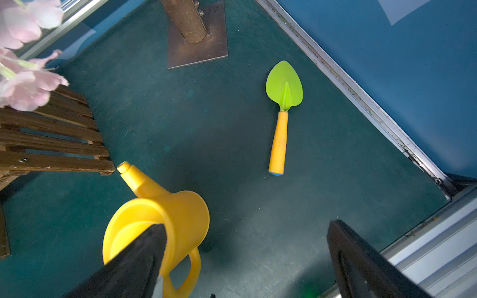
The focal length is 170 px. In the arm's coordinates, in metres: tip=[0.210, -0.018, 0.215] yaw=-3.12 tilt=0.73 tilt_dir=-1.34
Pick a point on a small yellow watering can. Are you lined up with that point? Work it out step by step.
Small yellow watering can: at (179, 210)
Going straight down, the gripper lands at: (263, 203)
Error right in the image ≈ -0.111 m
Error up in the image ≈ -0.004 m
Image right, in the arm's axes = (cos(yaw), sin(yaw)) = (cos(-3.12), sin(-3.12)) = (-1.000, -0.022)
Image up, in the arm's axes = (-sin(yaw), cos(yaw)) = (0.022, -1.000)
Move = error right × image right + error up × image up = -0.111 × (-1.000, -0.022) + (-0.004) × (0.022, -1.000) = (0.111, 0.006) m
New position = tip + move = (0.210, -0.018) + (0.111, 0.006) = (0.321, -0.012) m
Distance to move = √(0.111² + 0.006²) = 0.111 m
Lined up (within 0.02 m)? 0.111 ≥ 0.02, so no
